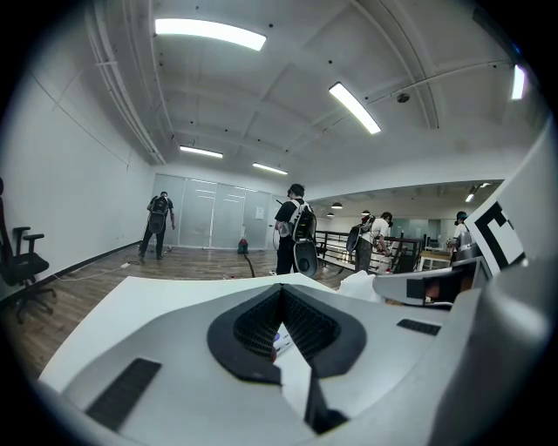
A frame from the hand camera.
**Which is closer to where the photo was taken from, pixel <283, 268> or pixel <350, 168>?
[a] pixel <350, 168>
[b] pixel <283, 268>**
[b] pixel <283, 268>

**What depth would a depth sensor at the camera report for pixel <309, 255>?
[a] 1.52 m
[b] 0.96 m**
[a] 1.52 m

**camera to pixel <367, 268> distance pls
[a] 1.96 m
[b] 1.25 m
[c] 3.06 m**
[a] 1.96 m

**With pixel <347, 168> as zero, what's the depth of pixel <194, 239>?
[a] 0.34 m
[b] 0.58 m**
[b] 0.58 m

